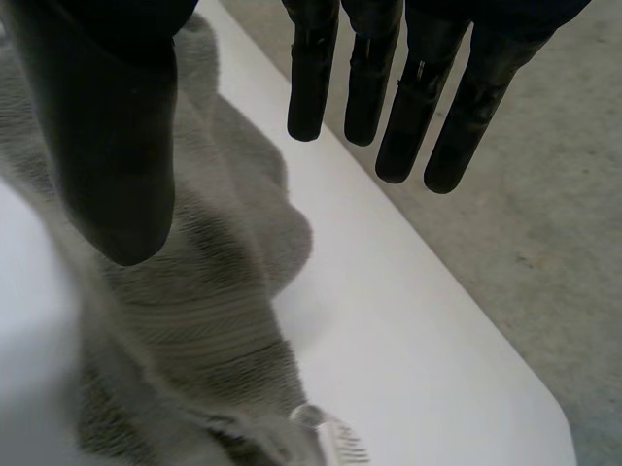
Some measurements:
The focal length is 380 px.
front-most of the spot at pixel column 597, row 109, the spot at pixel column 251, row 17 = The spot at pixel column 597, row 109
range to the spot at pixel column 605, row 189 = 57.2 cm
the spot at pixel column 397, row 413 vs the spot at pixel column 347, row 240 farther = The spot at pixel column 347, row 240
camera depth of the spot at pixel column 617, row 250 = 57.5 cm
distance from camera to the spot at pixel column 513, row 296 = 65.3 cm
